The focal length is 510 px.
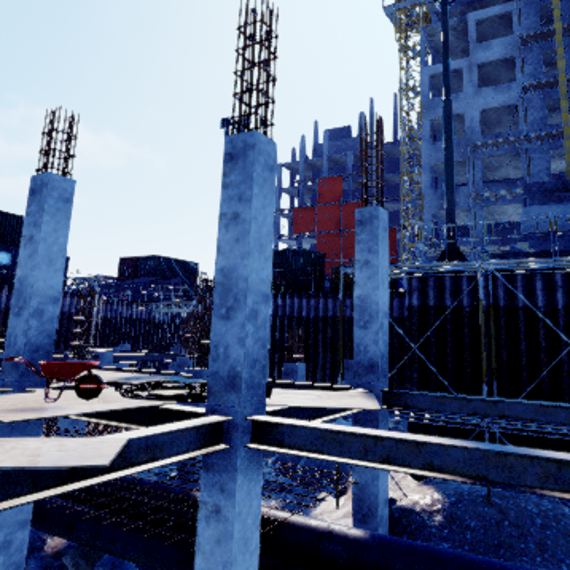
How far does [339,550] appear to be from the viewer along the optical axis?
877 centimetres

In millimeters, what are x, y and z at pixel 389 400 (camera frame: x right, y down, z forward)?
(2337, 2469, 11521)

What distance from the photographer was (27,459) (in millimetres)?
4678

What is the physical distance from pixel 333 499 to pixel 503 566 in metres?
8.03

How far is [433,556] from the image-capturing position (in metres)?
8.11

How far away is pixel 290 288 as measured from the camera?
28730 millimetres

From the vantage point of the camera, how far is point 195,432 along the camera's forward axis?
22.4 ft

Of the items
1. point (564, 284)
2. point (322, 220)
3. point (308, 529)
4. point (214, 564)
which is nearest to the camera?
point (214, 564)

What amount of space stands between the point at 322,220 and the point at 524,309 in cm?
5723

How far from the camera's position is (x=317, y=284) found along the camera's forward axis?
29843 millimetres

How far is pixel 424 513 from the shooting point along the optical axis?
503 inches

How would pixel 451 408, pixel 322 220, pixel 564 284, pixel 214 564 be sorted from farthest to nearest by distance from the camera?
pixel 322 220
pixel 564 284
pixel 451 408
pixel 214 564

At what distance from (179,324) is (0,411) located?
134 feet

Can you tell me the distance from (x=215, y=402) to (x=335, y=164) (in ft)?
237

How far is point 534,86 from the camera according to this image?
116ft

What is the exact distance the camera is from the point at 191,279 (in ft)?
183

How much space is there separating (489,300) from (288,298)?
14.1m

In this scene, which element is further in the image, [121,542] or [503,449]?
[121,542]

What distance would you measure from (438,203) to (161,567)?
34.7 metres

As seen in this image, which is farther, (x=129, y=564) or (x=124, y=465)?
(x=129, y=564)

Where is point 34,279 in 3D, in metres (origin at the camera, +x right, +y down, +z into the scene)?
(-4.74, -0.18, 10.02)

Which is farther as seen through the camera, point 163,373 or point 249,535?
point 163,373

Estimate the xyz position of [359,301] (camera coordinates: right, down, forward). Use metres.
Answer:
(1.74, 0.32, 11.81)
